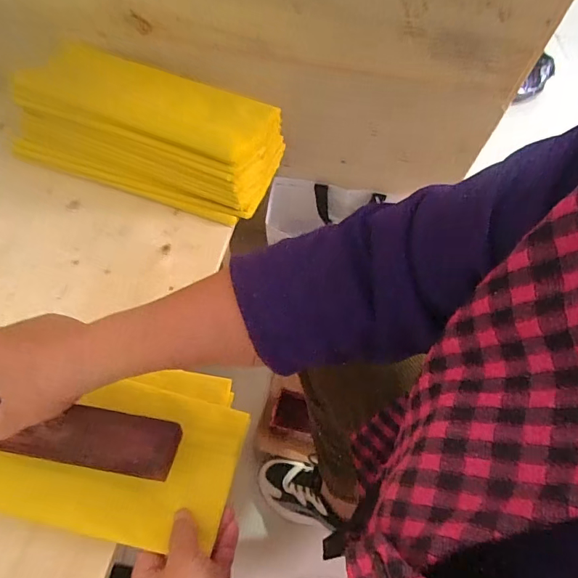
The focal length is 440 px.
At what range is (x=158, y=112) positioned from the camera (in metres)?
0.599

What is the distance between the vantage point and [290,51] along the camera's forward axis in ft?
2.155

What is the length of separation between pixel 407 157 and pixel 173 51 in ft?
1.402

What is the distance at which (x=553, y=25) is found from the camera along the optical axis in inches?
21.50

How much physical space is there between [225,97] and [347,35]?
19.1 centimetres

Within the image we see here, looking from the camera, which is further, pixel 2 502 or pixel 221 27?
pixel 221 27

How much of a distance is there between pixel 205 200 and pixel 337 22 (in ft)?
0.982

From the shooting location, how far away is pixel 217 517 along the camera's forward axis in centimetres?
35.6

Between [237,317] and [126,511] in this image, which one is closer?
[237,317]

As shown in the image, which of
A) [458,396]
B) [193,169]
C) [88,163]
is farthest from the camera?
[88,163]

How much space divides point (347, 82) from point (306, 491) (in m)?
0.643

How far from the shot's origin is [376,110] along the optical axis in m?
0.716

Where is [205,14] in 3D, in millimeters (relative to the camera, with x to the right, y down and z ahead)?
(-114, -378, 624)

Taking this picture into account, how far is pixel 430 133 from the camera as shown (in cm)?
74.0

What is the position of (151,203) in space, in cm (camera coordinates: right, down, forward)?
(-19.3, -11.9, 63.1)

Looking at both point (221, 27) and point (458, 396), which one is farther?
point (221, 27)

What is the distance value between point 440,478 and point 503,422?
38mm

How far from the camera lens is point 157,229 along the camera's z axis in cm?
60.1

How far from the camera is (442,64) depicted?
620 millimetres

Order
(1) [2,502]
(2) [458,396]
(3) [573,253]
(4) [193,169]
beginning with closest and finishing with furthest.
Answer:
1. (3) [573,253]
2. (2) [458,396]
3. (1) [2,502]
4. (4) [193,169]

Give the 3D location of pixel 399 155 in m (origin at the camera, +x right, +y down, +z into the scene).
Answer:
(0.202, -0.241, 0.806)

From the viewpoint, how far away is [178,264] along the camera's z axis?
0.567m

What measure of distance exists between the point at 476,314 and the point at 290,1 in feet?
1.803
